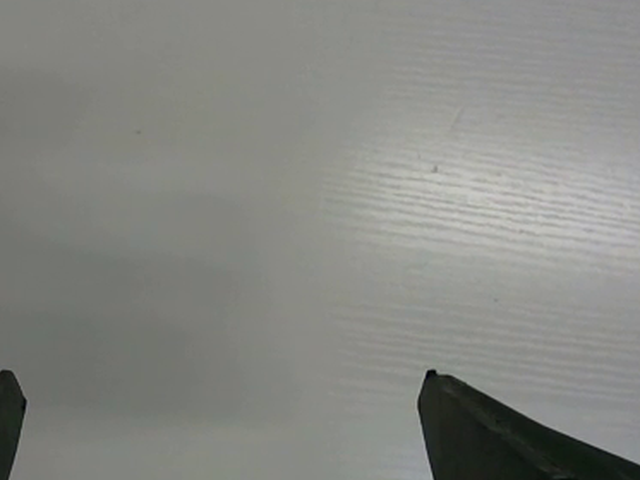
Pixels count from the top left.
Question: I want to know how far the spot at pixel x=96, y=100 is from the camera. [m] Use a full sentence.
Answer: Seen from the camera, the spot at pixel x=96, y=100 lies at a depth of 0.260 meters.

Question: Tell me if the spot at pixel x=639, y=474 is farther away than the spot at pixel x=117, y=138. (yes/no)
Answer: no

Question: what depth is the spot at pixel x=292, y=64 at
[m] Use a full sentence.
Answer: Along the camera's viewing axis, the spot at pixel x=292, y=64 is 0.267 meters out.

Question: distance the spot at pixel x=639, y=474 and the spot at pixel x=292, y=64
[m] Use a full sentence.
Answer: The direct distance between the spot at pixel x=639, y=474 and the spot at pixel x=292, y=64 works out to 0.209 meters.

